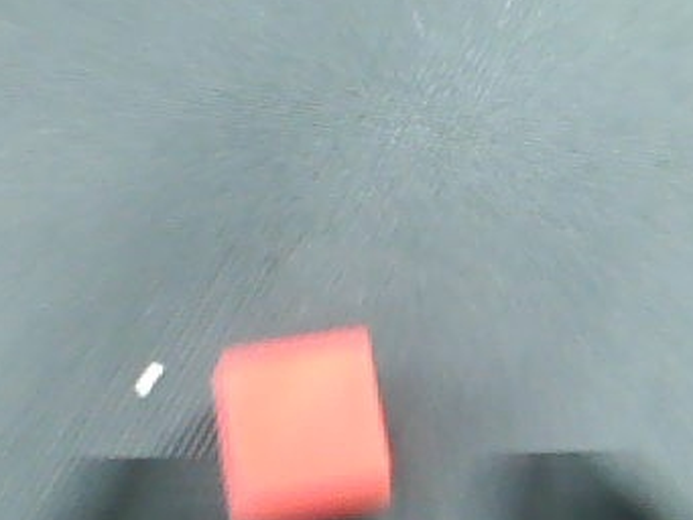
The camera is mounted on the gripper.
Depth of the surface at (1, 269) from the viewer (cm)? Roughly is fine. -> Maybe 28cm.
Depth of the surface at (299, 118) from the viewer (cm)? Roughly is fine. -> Maybe 30cm.
Depth of the matte red magnetic block at pixel (301, 429) from the viewer (cm)? Roughly is fine. -> Maybe 23cm.
